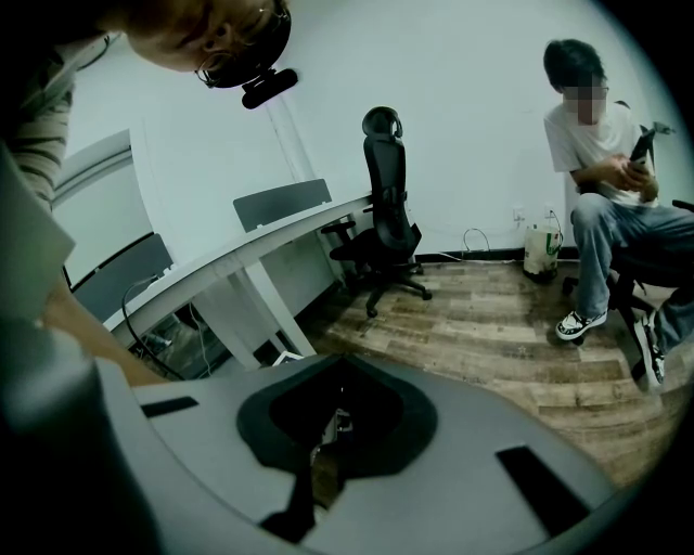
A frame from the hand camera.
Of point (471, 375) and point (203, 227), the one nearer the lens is point (471, 375).
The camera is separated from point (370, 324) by 103.5 centimeters.
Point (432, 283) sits 117.0 centimeters from the camera.
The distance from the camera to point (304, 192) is 116.0 centimeters.
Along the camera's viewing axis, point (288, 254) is 121.5 centimeters out.
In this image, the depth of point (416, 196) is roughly 120.0 centimeters.
